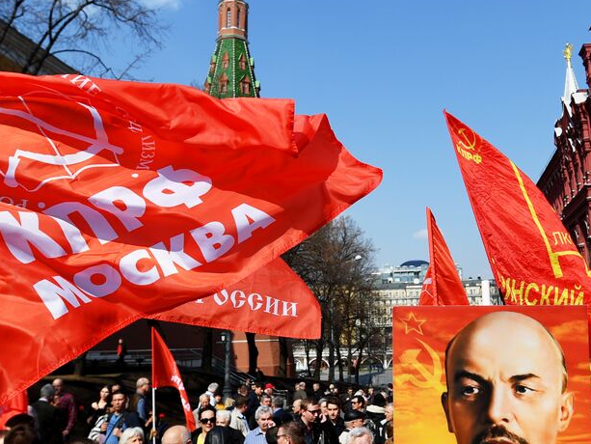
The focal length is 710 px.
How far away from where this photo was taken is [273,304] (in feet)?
15.2

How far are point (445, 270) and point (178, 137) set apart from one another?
206 inches

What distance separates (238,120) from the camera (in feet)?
11.3

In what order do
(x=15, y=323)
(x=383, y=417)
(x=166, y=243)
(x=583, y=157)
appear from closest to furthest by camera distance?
(x=15, y=323) → (x=166, y=243) → (x=383, y=417) → (x=583, y=157)

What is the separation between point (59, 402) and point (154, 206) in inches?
360

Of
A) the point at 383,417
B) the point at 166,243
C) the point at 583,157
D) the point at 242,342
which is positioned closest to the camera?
the point at 166,243

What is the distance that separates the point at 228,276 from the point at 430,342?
0.95 meters

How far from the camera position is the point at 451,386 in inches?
122

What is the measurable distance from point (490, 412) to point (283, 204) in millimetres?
1375

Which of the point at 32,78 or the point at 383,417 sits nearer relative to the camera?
the point at 32,78

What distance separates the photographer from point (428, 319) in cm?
315

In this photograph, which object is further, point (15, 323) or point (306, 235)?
point (306, 235)

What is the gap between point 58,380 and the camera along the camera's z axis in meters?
14.1

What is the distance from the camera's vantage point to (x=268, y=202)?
11.4ft

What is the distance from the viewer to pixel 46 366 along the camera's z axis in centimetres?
269

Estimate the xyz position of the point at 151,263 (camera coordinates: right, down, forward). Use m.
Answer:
(-0.61, 0.18, 3.17)

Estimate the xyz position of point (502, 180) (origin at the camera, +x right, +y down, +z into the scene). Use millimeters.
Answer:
(1993, -392, 6566)

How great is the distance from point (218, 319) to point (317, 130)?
4.67 feet

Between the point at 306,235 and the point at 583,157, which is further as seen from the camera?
the point at 583,157

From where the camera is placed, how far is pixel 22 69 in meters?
31.0

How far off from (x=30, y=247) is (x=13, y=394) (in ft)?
2.18

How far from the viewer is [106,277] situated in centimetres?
304

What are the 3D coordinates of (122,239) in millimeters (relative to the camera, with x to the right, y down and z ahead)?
(-736, 78, 3211)
